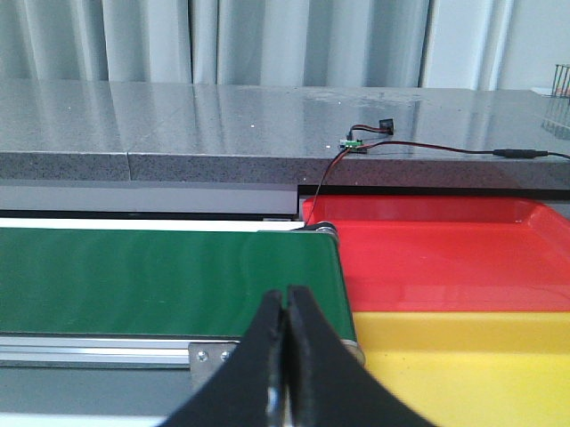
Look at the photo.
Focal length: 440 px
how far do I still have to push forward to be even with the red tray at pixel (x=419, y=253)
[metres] about 0.379 metres
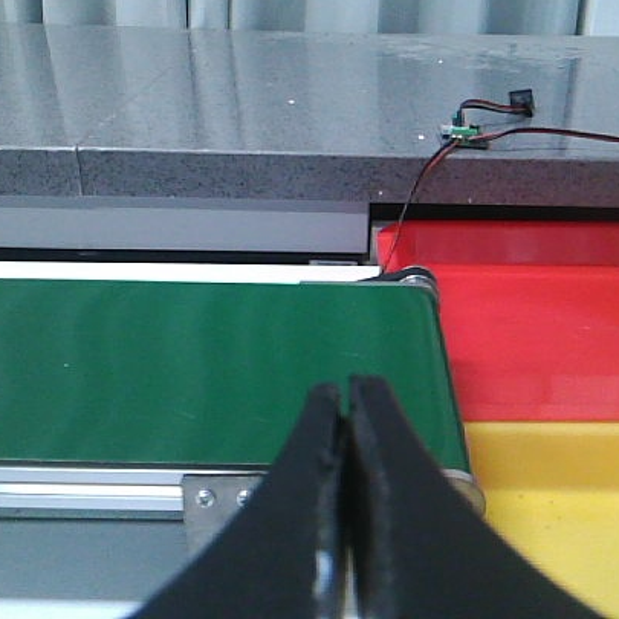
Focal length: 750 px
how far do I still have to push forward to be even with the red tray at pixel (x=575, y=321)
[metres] about 0.376 metres
